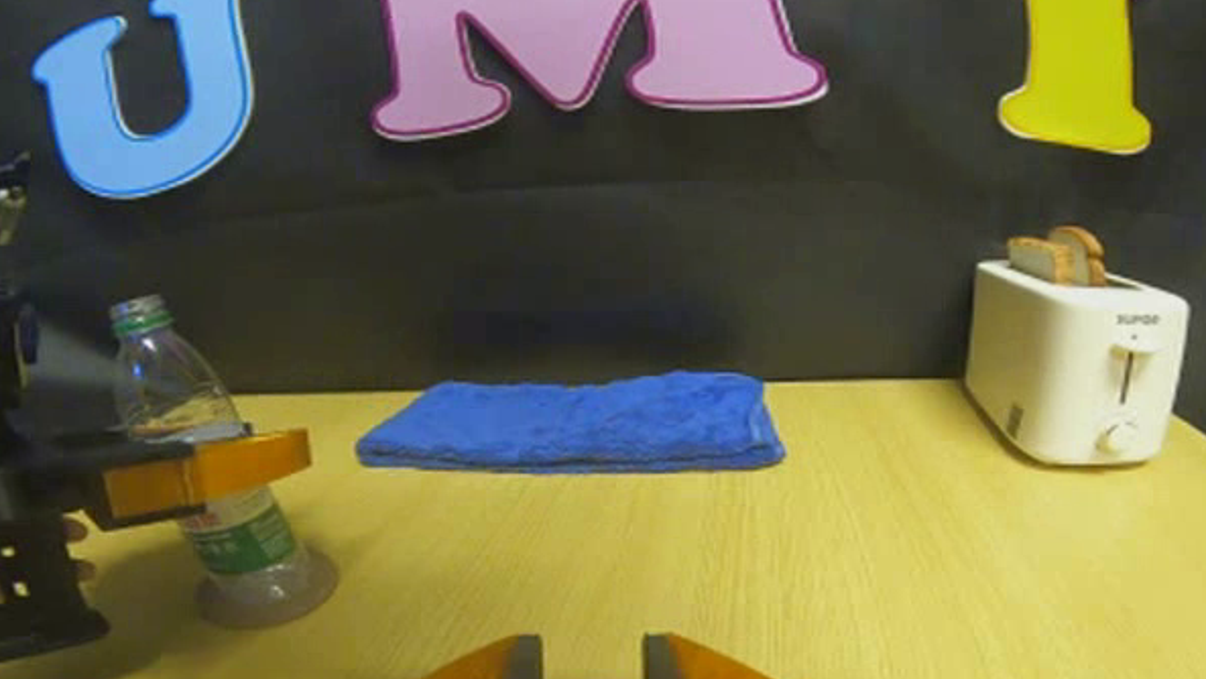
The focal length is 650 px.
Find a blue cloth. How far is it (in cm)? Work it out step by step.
Position in the image: (651, 425)
Endpoints: (376, 428), (769, 419)
Span in pixels = sqrt((769 - 376)**2 + (428 - 419)**2) = 393 px
Real span ~ 35.7 cm
Distance from the camera = focal length * real span / span in pixels = 650 * 35.7 / 393 = 59.0 cm
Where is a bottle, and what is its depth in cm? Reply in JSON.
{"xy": [271, 578], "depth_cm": 35.2}
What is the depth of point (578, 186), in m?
0.543
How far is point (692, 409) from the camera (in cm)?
56.7
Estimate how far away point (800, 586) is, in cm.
34.6
